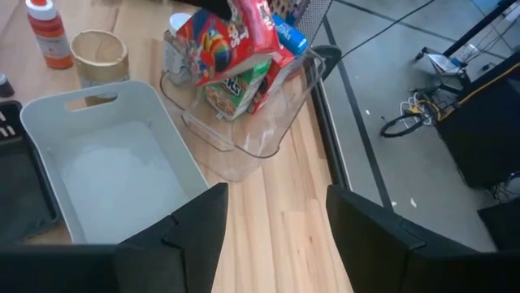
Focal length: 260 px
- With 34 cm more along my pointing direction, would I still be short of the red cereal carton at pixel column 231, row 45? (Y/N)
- N
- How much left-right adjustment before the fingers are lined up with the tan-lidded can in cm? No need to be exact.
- left 20 cm
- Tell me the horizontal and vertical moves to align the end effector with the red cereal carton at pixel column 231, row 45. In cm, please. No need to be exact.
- left 4 cm, up 6 cm
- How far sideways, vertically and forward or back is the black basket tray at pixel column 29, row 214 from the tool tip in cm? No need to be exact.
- left 27 cm, down 12 cm, forward 15 cm
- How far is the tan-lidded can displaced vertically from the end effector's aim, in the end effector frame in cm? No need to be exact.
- up 6 cm
